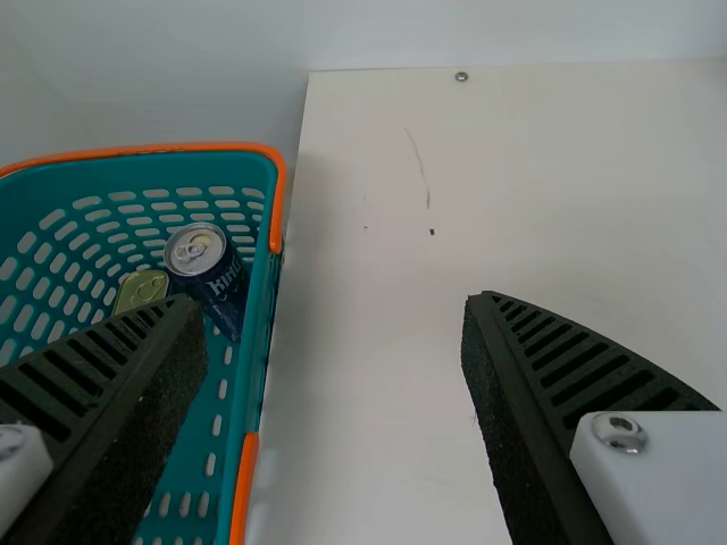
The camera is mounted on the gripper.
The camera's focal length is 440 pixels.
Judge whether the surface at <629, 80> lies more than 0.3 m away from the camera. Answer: Yes.
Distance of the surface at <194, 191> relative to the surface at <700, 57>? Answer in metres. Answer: Roughly 0.553 m.
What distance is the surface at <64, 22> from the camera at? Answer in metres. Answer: Roughly 0.464 m.
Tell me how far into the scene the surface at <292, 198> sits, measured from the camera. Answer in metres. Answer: Roughly 0.415 m.
